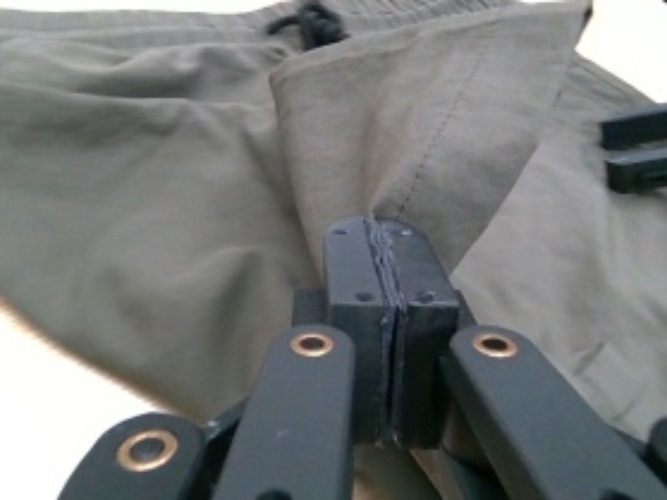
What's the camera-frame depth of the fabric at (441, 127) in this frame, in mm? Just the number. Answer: 148
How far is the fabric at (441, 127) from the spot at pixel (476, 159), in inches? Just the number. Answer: 0.6
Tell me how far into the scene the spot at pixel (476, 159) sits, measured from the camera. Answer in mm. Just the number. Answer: 142
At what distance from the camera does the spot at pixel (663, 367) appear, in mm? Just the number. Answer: 246
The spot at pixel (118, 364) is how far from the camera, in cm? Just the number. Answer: 19.3
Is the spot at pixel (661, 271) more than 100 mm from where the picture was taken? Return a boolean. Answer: True
